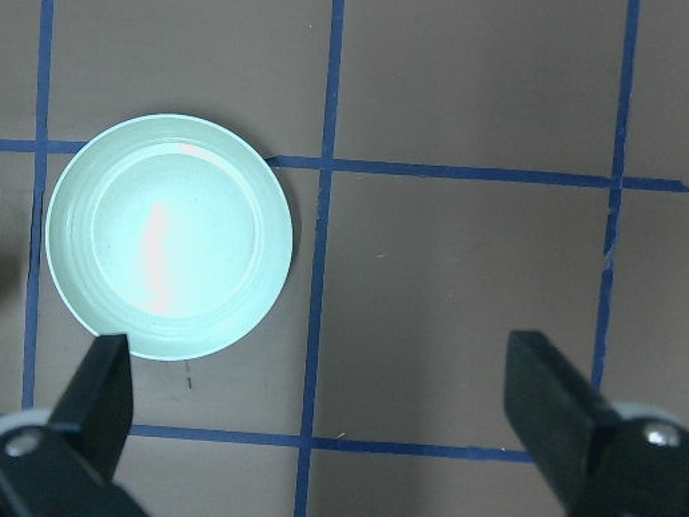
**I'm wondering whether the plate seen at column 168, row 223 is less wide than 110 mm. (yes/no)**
No

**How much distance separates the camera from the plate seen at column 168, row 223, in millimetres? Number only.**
519

